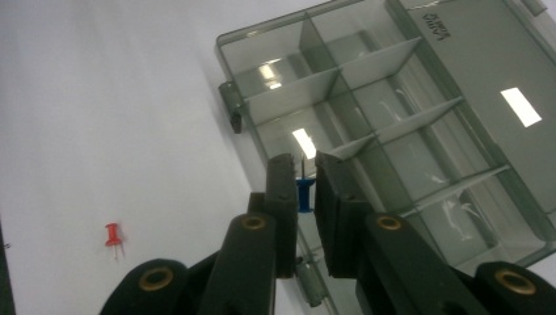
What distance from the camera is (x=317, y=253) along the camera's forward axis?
0.179 metres

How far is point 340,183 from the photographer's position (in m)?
0.076

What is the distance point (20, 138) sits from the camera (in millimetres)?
199

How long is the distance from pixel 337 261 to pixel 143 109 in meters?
0.187

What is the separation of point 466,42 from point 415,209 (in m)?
0.174

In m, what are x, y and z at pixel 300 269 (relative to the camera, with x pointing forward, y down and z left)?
(0.152, 0.060, -0.013)

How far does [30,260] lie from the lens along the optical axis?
17.8 centimetres

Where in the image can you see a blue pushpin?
(303, 194)

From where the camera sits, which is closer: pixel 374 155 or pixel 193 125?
pixel 374 155

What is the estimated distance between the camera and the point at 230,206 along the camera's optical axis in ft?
0.625

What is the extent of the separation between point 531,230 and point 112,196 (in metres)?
0.260

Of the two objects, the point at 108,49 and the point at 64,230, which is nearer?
the point at 64,230

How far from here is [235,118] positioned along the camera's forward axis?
0.181 meters

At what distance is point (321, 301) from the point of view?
14.3cm

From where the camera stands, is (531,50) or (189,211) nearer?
(189,211)

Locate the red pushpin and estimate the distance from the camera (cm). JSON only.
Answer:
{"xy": [114, 235], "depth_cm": 18.0}

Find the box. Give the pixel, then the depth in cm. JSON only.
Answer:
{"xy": [354, 74], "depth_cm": 19.5}

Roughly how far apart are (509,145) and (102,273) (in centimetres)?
29.8

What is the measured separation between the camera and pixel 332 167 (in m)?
0.083

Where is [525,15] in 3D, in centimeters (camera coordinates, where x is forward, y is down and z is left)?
(25.1, -12.6, -21.9)
